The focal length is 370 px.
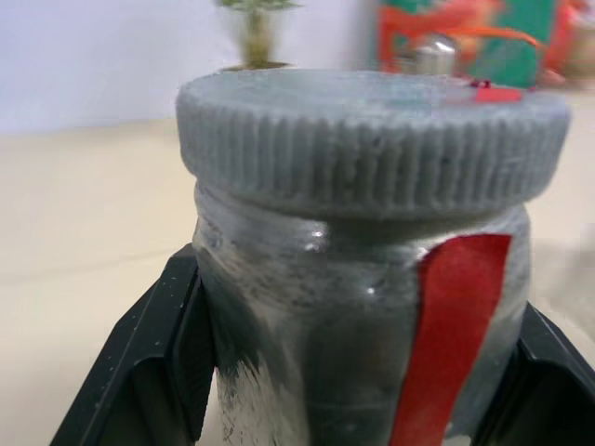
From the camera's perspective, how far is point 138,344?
6.0cm

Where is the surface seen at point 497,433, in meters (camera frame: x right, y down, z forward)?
(0.036, 0.037, 0.064)

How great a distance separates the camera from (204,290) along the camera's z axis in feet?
0.226

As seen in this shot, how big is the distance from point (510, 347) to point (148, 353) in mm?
60

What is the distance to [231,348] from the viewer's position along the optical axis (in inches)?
2.59

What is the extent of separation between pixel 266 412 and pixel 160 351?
0.022 metres

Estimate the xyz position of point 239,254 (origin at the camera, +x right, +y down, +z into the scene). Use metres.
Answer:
(-0.009, 0.005, 0.058)

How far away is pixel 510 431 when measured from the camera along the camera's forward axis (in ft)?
0.207

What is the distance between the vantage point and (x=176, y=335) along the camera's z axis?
0.199 feet

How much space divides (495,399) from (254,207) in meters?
0.054

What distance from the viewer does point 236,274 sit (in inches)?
2.30

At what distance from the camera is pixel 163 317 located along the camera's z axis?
6.3 centimetres

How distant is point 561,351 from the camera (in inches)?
2.37

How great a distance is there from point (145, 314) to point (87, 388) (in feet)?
0.046

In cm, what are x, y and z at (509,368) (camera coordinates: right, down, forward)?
(3.6, 2.5, 6.2)

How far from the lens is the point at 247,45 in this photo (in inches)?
20.59
